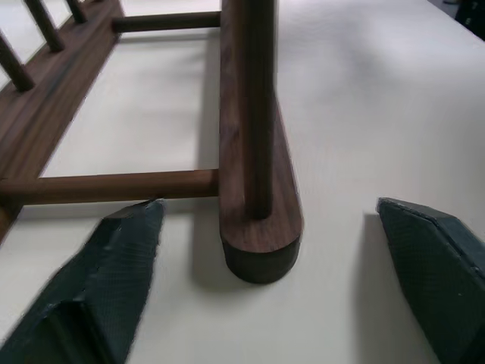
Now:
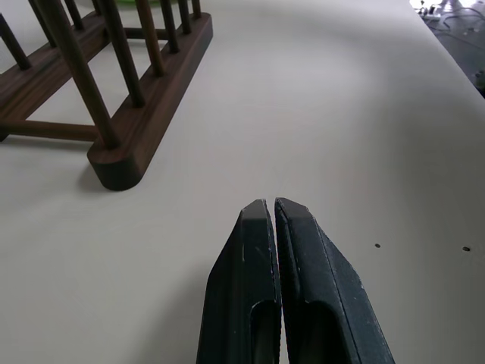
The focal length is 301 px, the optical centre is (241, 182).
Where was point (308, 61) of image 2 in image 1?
[284, 29]
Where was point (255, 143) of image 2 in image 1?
hidden
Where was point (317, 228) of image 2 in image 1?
on the gripper
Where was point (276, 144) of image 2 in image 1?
hidden
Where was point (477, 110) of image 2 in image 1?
out of view
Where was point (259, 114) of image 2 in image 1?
hidden
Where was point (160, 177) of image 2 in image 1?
hidden
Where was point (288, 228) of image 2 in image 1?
on the gripper
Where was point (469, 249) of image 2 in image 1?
out of view
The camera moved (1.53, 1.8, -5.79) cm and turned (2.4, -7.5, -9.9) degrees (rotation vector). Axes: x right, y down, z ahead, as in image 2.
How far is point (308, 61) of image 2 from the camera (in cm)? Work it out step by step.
Same point in image 1: (284, 29)
Lens distortion: small
Without the rotation = (284, 29) rotated by (-2.4, 7.5, 9.9) degrees = (349, 53)
Disparity in x = 349 − 308 = 41 px
Pixels from centre = 349 − 241 = 108 px
Depth = (focal length × move right − pixels from centre × move ahead) / disparity = (301 × 1.53 − 108 × (-5.79)) / 41 = (460.53 − (-625.32)) / 41 = 1085.85 / 41 = 26.5 cm
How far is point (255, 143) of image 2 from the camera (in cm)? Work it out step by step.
Same point in image 1: hidden, so can't triangulate
Depth ≈ 18.7 cm
